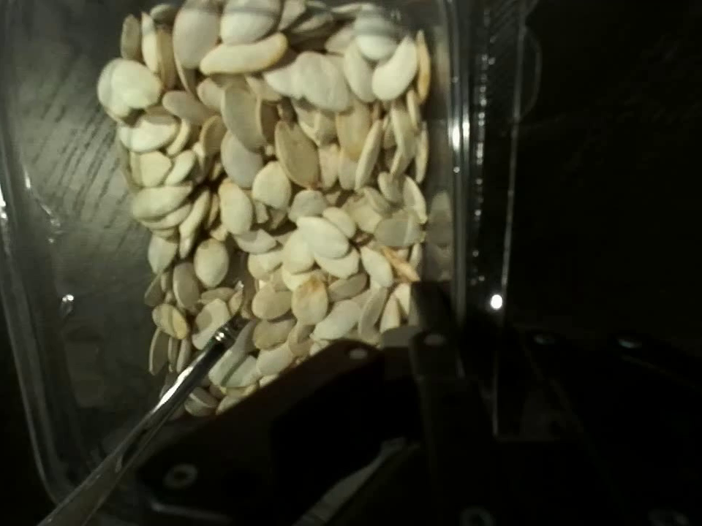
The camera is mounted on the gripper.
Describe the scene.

A clear plastic container holding many pale, flat seeds sits on a dark surface. A thin metal utensil reaches into the seeds from the lower left, and black gripper parts cover much of the bottom right. The lighting is dim, and the right side is almost black.

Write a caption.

Pale, flat seeds fill part of a clear plastic container, with dark gripper parts in front.

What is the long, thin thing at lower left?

It's a shiny metal utensil with a slim handle, with its far end among the seeds.

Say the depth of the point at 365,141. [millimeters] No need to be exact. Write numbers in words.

one hundred eighty-four millimetres

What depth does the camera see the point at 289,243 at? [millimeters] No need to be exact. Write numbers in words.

two hundred five millimetres

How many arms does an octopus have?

Eight

